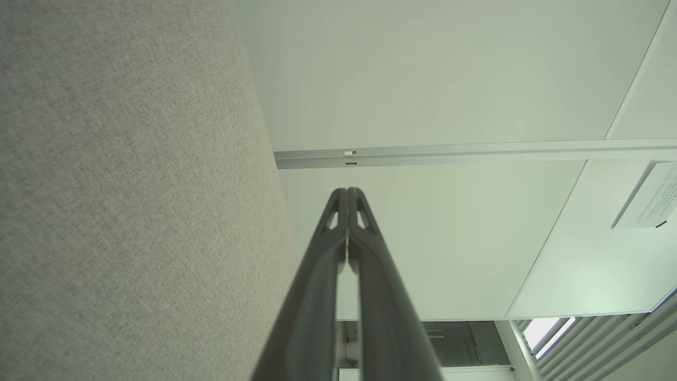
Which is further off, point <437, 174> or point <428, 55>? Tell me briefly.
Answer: Point <437, 174> is further away.
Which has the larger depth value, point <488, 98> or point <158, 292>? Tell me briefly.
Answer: The more distant is point <488, 98>.
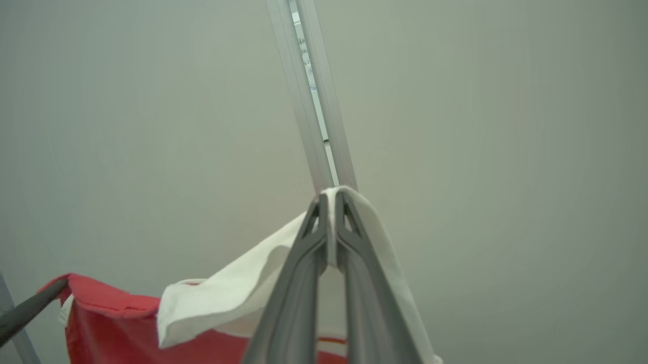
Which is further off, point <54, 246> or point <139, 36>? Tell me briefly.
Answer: Point <54, 246> is further away.
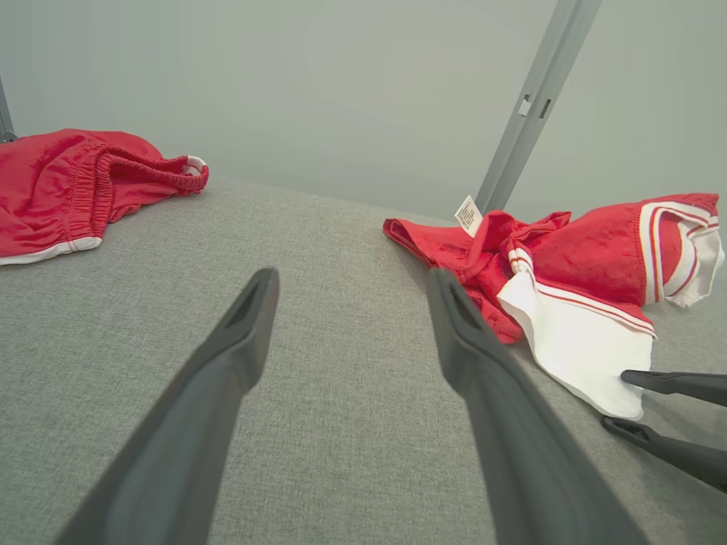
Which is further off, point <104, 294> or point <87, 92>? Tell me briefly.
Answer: Point <87, 92> is further away.
